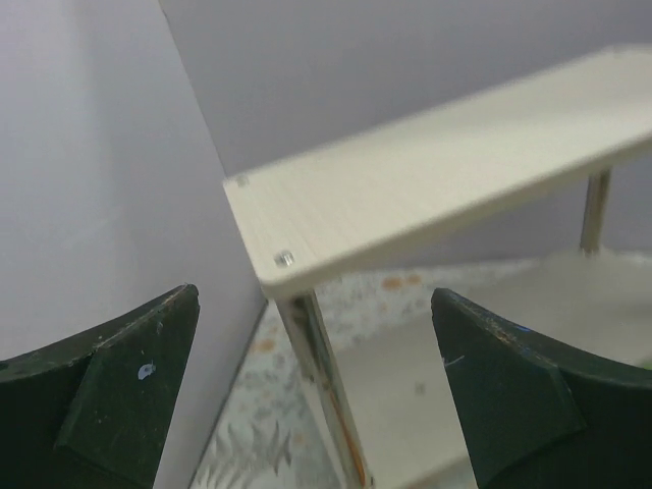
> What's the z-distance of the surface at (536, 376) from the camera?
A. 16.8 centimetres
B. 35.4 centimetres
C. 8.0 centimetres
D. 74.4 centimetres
C. 8.0 centimetres
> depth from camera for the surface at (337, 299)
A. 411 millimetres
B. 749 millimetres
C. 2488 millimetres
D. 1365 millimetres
B. 749 millimetres
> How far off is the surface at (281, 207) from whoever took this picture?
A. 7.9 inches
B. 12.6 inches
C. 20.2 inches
B. 12.6 inches
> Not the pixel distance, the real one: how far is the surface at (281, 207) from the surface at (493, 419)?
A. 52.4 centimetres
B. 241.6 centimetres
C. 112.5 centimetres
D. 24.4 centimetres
D. 24.4 centimetres
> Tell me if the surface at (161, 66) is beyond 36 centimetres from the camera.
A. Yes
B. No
A. Yes
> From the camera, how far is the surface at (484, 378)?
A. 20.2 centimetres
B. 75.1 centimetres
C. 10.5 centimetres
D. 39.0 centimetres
C. 10.5 centimetres
